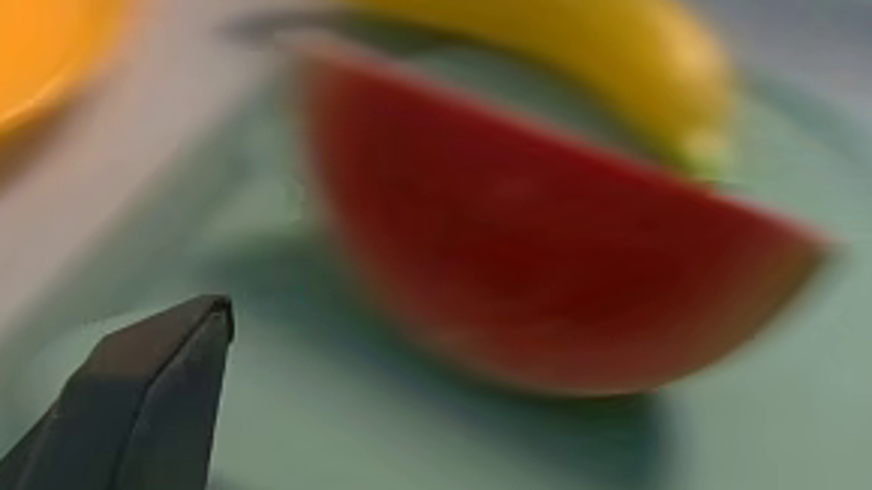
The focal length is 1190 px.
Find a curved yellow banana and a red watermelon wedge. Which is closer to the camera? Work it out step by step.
Curved yellow banana: pixel (548, 4), depth ≈ 36.6 cm
Red watermelon wedge: pixel (557, 263), depth ≈ 24.8 cm
Depths: 24.8 < 36.6
Closer: red watermelon wedge
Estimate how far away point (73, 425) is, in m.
0.096
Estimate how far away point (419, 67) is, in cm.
37.5
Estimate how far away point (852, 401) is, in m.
0.300
